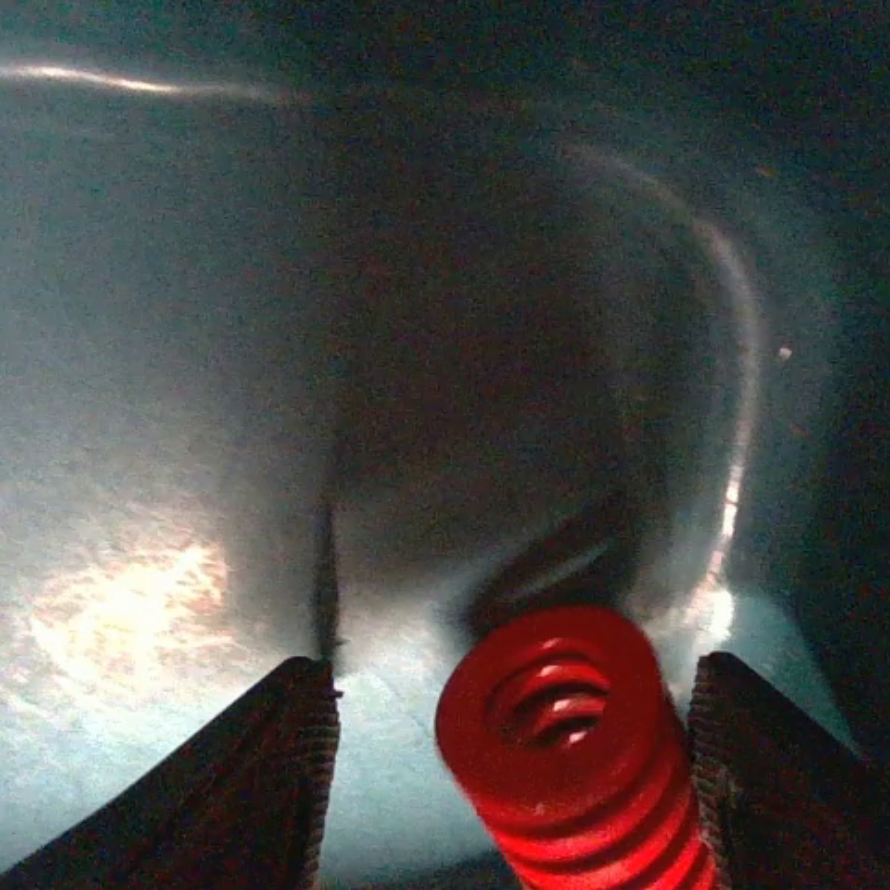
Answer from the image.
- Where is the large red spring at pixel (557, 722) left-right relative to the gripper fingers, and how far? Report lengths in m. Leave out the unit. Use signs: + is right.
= 0.006
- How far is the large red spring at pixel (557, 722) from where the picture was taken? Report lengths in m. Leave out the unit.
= 0.100
